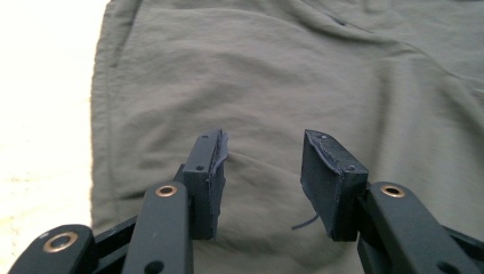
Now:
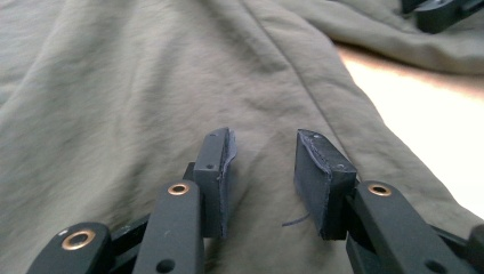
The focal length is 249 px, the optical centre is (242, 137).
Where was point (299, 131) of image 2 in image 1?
moved
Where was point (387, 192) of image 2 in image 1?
on the gripper
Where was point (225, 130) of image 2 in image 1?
moved
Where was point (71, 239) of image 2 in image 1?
on the gripper
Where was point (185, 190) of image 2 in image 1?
on the gripper
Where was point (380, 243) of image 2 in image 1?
on the gripper
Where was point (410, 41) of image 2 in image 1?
out of view
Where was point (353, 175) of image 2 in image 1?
on the gripper
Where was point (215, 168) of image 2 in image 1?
moved
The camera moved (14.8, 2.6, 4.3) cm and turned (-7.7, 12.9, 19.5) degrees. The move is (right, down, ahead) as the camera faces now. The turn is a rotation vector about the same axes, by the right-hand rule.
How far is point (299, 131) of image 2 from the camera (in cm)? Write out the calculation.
Same point in image 1: it moved, so can't triangulate
Estimated depth ≈ 9.8 cm
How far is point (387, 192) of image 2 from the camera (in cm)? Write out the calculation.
Same point in image 1: it moves with the camera, so can't triangulate
Estimated depth ≈ 6.7 cm
